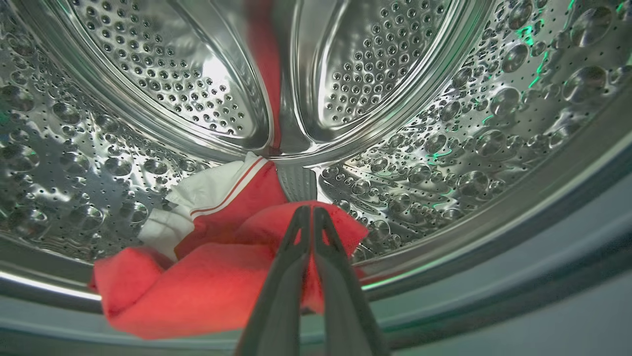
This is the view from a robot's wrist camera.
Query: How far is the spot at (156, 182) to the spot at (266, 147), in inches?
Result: Roughly 5.7 in
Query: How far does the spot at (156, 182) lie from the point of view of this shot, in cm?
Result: Roughly 27.4 cm
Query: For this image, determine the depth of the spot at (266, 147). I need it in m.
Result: Roughly 0.353 m
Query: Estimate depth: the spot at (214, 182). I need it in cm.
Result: Roughly 28.7 cm
